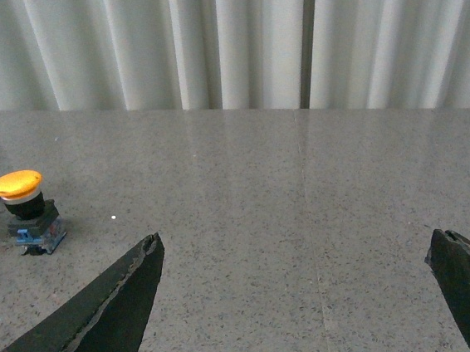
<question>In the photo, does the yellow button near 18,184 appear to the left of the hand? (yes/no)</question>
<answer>yes</answer>
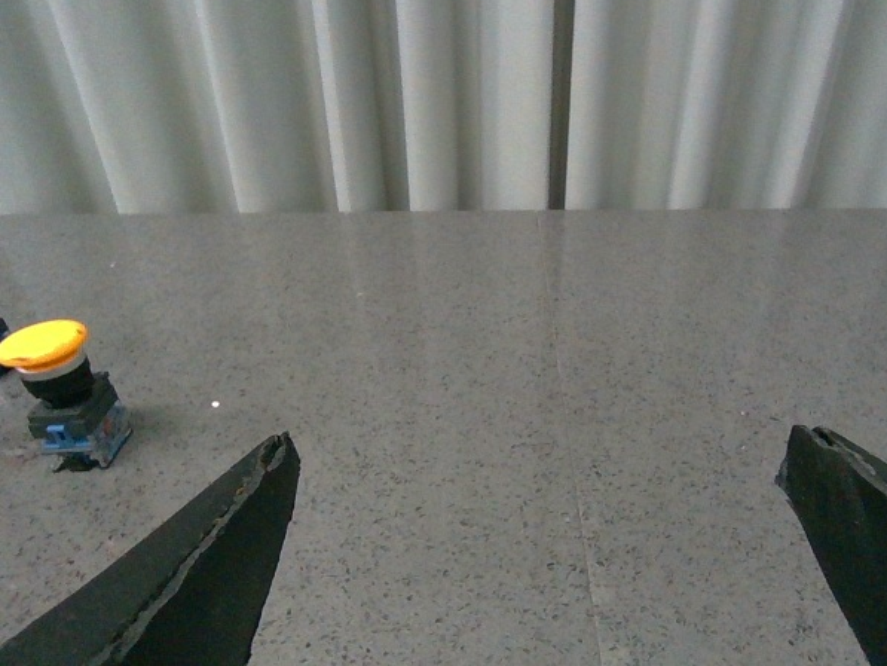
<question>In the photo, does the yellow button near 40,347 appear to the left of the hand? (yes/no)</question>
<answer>yes</answer>
